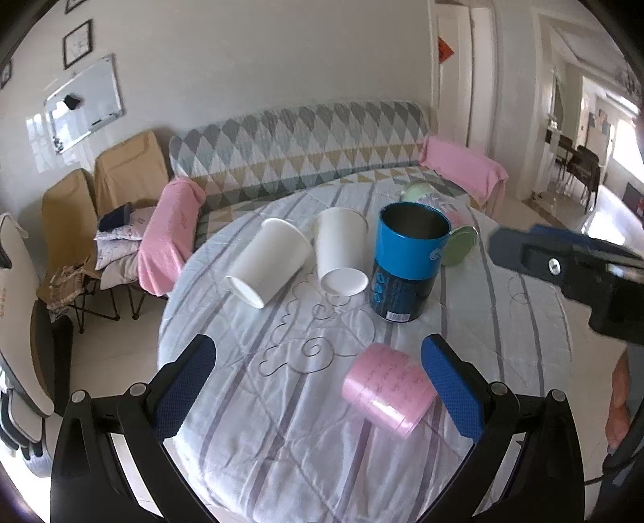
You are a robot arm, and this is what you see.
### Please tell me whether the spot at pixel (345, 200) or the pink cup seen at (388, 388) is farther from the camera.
The spot at pixel (345, 200) sits farther back.

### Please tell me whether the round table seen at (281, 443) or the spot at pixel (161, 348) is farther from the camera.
The spot at pixel (161, 348) sits farther back.

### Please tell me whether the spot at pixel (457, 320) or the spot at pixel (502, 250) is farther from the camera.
The spot at pixel (457, 320) sits farther back.

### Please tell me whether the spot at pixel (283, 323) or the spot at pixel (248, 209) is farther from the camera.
The spot at pixel (248, 209) sits farther back.

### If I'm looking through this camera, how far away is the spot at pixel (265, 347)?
The depth is 23.7cm.

